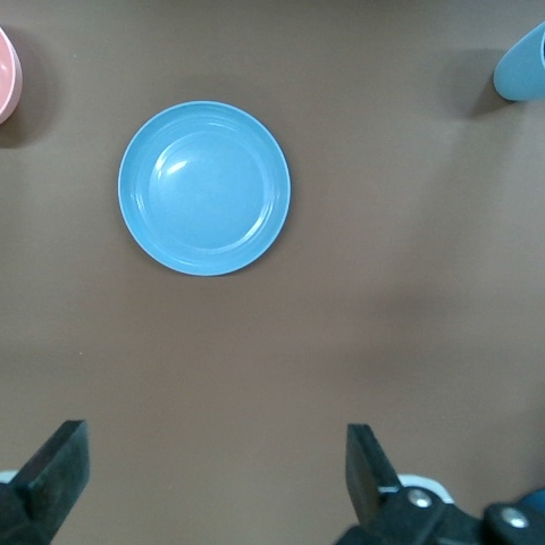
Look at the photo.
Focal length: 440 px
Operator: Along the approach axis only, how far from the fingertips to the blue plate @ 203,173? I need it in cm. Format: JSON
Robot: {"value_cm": 38}
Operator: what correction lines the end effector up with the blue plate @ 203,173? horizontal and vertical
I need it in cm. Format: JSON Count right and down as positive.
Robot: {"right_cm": -4, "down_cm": -14}
